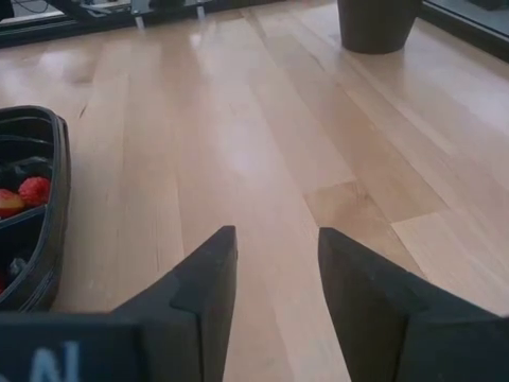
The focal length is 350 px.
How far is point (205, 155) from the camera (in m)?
0.308
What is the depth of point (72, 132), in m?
0.359
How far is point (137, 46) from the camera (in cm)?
52.1
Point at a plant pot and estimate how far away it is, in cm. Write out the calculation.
Pixel: (374, 20)
Edge pixels: (340, 27), (410, 27)
Size in the image = 410 − 340 = 70 px
Physical size ≈ 8.2 cm
Depth = focal length × physical size ÷ size in the image = 350 × 8.2 ÷ 70 = 41.0 cm
